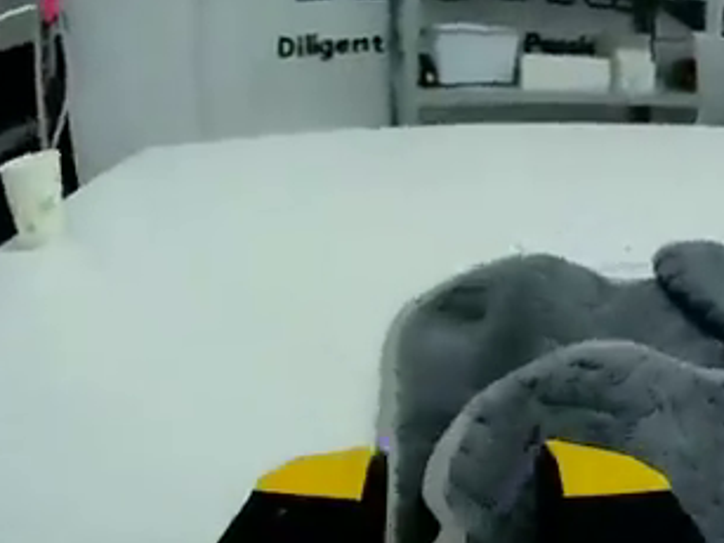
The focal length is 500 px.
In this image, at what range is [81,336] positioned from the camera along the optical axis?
0.936 feet

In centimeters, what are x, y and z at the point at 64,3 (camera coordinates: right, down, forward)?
(-154.8, -123.5, 190.1)

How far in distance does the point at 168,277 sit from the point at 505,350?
252 mm

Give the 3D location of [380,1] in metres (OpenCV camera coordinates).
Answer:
(0.051, -1.342, 2.254)

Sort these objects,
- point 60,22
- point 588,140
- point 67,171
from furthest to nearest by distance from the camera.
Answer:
point 67,171
point 60,22
point 588,140

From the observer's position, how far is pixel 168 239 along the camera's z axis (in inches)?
16.93

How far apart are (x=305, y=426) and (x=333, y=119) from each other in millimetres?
2439

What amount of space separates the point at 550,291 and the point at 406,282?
10.2 centimetres

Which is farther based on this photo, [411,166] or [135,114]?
[135,114]

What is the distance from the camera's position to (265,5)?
2.217 meters

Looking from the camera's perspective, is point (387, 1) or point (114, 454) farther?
point (387, 1)

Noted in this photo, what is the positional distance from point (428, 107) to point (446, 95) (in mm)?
515

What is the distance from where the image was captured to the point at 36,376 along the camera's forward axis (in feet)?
0.808

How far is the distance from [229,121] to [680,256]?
244.7cm

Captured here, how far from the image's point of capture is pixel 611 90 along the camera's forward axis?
2115 mm

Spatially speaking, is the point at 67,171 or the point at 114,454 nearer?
the point at 114,454

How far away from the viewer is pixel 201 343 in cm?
27.7

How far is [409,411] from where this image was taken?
200 millimetres

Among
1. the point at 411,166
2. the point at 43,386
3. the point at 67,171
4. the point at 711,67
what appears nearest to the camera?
the point at 43,386

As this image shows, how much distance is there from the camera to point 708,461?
0.492ft

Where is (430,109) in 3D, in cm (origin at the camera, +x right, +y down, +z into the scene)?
(33.6, -82.6, 245.7)

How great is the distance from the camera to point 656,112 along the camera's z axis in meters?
2.479

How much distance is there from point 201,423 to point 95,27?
2.498 metres
